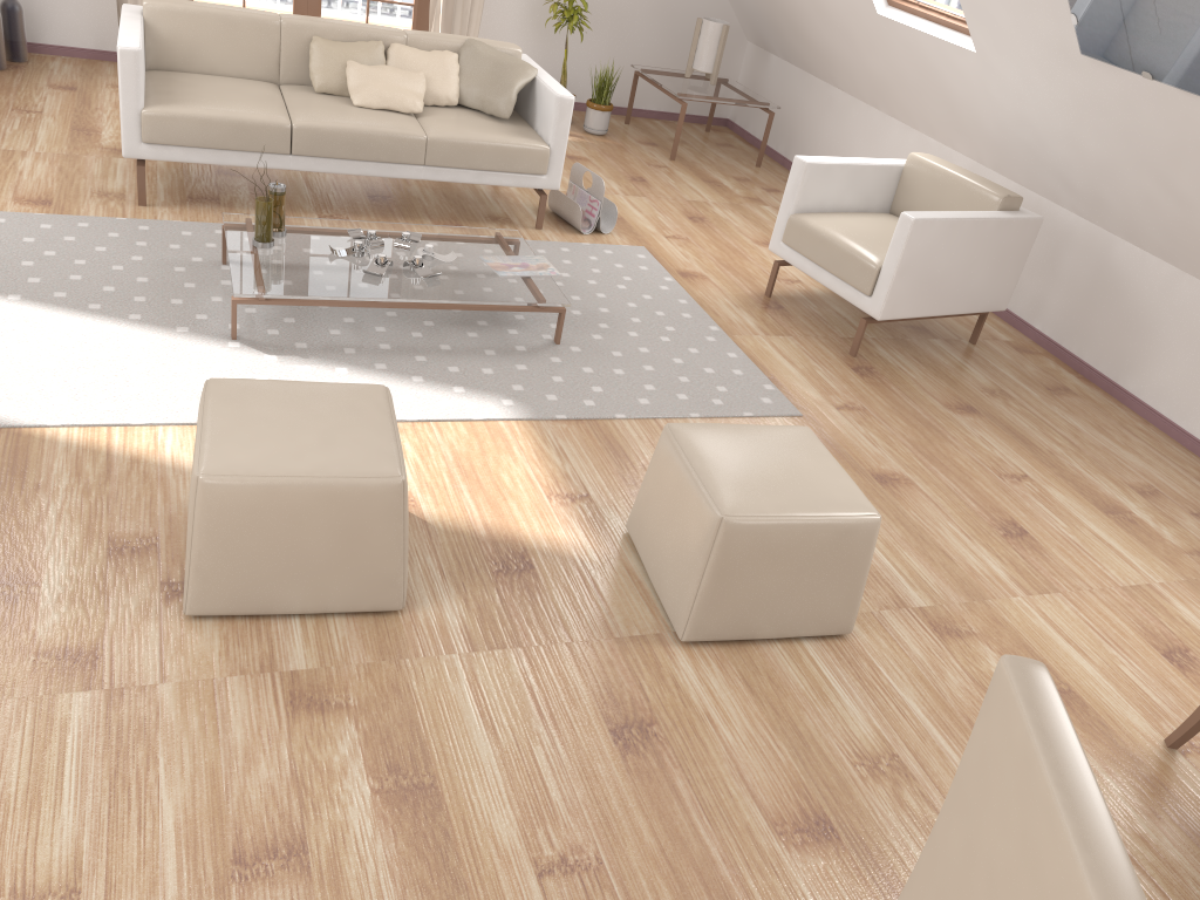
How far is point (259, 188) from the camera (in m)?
3.584
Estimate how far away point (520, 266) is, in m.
4.024
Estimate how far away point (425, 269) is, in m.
3.758
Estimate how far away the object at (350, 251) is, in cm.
380.1
